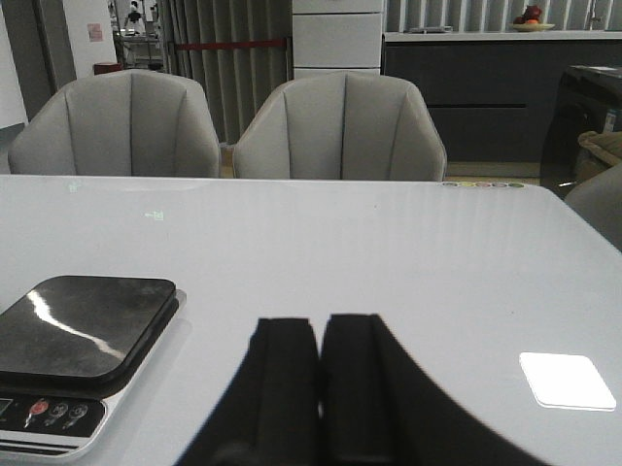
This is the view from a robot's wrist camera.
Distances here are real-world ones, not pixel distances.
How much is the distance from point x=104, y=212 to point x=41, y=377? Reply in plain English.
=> I get 17.3 inches.
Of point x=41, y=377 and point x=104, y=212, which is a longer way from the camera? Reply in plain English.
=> It's point x=104, y=212.
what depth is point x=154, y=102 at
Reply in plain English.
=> That's 45.7 inches.
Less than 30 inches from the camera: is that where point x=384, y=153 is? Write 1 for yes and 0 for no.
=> 0
